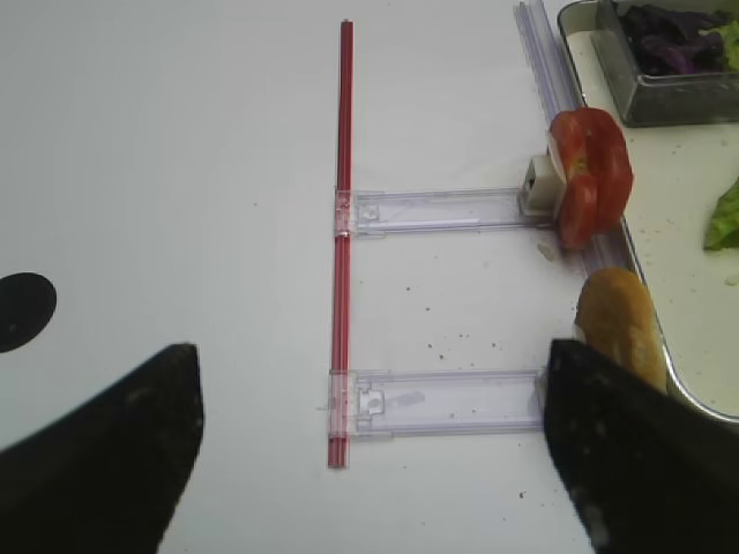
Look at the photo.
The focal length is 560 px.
Question: how long is the tomato slice at x=579, y=212 actually, not in the image
1: 3 cm
2: 7 cm
3: 2 cm
4: 5 cm
Answer: 4

Question: please estimate depth for the tomato slice at x=579, y=212
1: 24 cm
2: 34 cm
Answer: 2

